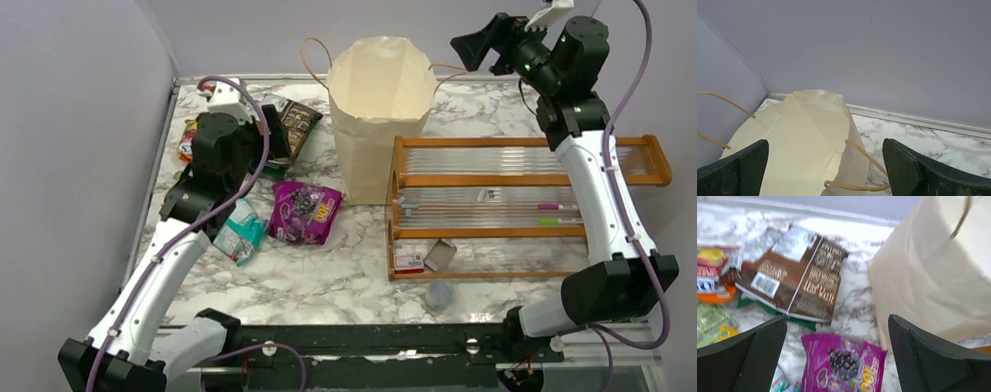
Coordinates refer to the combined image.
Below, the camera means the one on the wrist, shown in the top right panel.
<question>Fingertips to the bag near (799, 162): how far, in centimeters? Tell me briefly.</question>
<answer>Approximately 34.0 cm.</answer>
